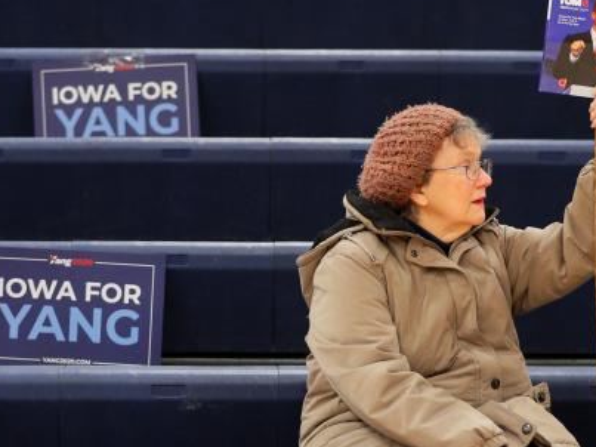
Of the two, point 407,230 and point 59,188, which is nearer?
point 407,230

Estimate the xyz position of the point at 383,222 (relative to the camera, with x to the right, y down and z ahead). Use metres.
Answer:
(0.13, 0.00, 4.52)

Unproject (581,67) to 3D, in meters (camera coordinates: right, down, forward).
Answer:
(0.43, -0.24, 4.58)

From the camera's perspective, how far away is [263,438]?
5.27 metres

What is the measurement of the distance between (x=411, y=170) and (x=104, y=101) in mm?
1987

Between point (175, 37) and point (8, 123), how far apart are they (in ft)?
2.12

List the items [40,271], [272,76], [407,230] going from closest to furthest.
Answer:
1. [407,230]
2. [40,271]
3. [272,76]

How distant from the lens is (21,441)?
526 centimetres

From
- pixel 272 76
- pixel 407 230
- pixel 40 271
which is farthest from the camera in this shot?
pixel 272 76

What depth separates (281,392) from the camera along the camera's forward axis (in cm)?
523

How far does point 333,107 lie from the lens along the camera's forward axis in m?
6.62

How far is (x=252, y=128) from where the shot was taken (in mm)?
6690

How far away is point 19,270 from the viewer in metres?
5.59

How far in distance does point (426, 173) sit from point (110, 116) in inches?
77.1

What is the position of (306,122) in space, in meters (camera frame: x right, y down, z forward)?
(0.02, -0.23, 6.65)

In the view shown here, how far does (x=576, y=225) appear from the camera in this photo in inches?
185

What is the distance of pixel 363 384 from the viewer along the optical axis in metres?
4.29

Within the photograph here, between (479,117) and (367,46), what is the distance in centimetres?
57

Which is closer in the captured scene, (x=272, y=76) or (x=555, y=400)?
(x=555, y=400)

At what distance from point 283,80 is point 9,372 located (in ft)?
5.00

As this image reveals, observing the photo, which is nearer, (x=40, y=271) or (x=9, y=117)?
(x=40, y=271)

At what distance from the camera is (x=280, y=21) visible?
708 centimetres

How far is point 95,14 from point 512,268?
2.48 metres
